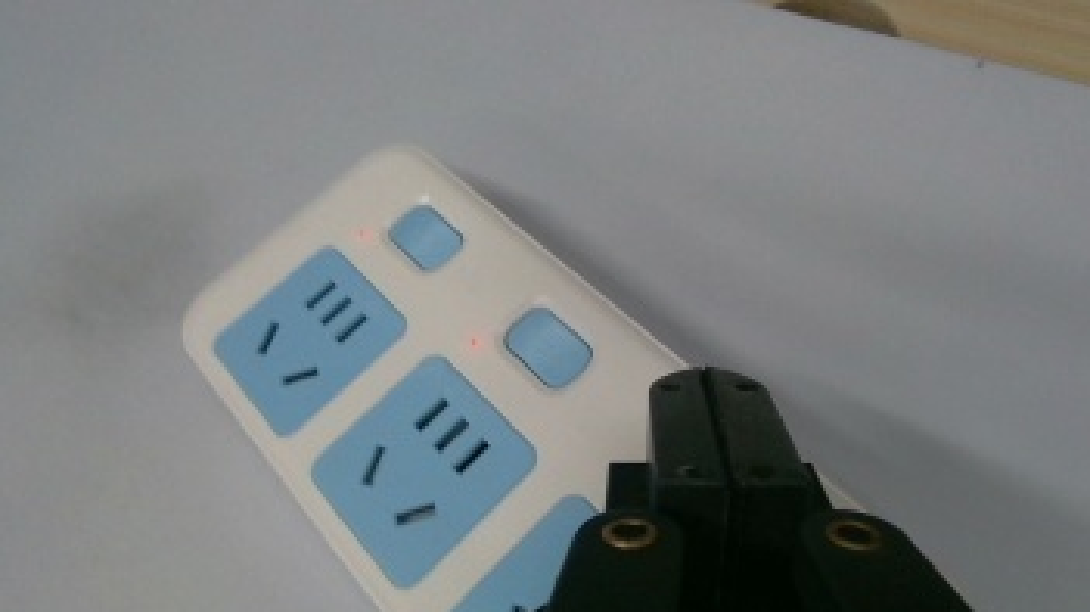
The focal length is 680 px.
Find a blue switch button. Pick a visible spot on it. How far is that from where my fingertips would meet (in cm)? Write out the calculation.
Where the fingertips would meet: pixel (685, 411), depth ~ 11.2 cm
Blue switch button: pixel (545, 343), depth ~ 13.3 cm
Ahead = object depth - fingertip depth = 13.3 - 11.2 = 2.1 cm
Right of the fingertips ~ -2.6 cm
Down from the fingertips ~ -1.2 cm
Straight-line distance = sqrt(ahead**2 + right**2 + down**2) = sqrt(2.1**2 + (-2.6)**2 + (-1.2)**2) = 3.6 cm
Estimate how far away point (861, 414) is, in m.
0.148
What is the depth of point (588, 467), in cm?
12.1
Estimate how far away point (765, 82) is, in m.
0.189
